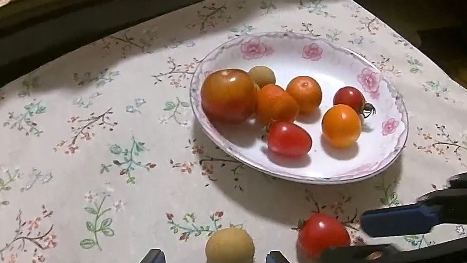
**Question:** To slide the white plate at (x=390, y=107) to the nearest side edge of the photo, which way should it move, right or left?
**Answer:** right

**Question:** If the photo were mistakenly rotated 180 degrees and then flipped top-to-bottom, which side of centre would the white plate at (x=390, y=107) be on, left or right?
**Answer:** left

